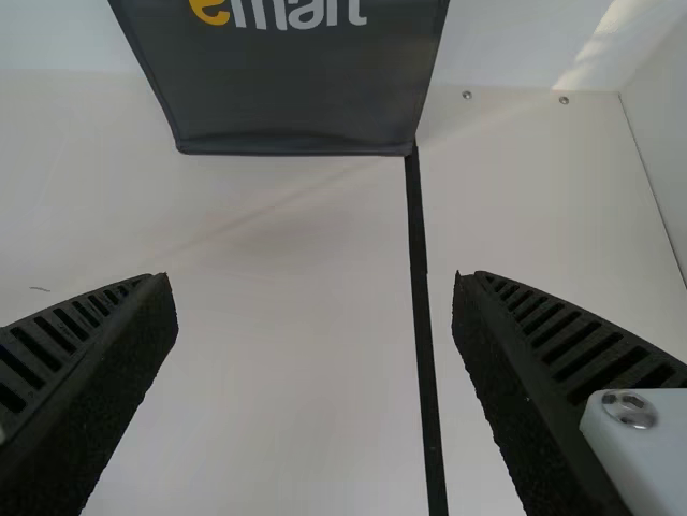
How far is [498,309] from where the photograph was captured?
0.095 m

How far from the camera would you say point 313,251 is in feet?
1.558

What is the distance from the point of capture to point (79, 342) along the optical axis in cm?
8.3

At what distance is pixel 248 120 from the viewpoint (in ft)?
1.558

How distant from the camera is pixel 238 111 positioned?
461 millimetres

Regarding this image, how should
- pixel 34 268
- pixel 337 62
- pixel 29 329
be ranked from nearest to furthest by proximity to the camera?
pixel 29 329 < pixel 337 62 < pixel 34 268

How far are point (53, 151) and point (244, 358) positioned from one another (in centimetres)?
36.1

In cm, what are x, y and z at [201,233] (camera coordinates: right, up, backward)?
(-16.2, 2.7, -47.7)

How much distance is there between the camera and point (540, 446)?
69 millimetres

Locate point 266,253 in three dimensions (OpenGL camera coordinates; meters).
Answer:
(-0.086, 0.005, -0.471)

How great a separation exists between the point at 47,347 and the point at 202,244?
407 millimetres

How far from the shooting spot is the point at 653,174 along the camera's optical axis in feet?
1.763

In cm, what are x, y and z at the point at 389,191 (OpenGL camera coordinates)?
(5.4, 8.0, -51.3)

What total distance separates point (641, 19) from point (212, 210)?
1.844 ft

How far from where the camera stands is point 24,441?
62 millimetres

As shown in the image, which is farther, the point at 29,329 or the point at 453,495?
the point at 453,495

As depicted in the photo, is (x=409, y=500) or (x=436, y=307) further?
(x=436, y=307)

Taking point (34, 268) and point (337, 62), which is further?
point (34, 268)

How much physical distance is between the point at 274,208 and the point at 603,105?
488mm

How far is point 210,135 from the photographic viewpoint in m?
0.502

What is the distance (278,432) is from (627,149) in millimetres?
565

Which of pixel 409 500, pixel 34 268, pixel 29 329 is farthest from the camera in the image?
pixel 34 268

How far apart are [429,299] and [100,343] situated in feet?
1.317
